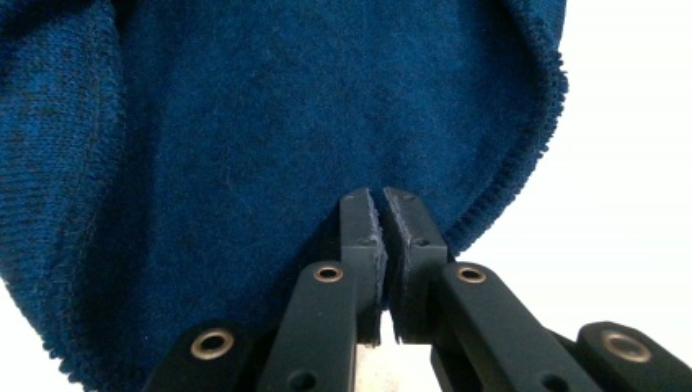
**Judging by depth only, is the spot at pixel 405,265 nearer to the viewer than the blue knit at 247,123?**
Yes.

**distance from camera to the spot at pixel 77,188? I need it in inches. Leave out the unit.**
3.4

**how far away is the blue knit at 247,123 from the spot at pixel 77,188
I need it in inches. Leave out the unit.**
1.8

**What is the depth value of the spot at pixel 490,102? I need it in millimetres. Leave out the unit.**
125

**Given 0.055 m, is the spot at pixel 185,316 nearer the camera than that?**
No.

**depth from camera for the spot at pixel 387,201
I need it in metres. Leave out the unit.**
0.097

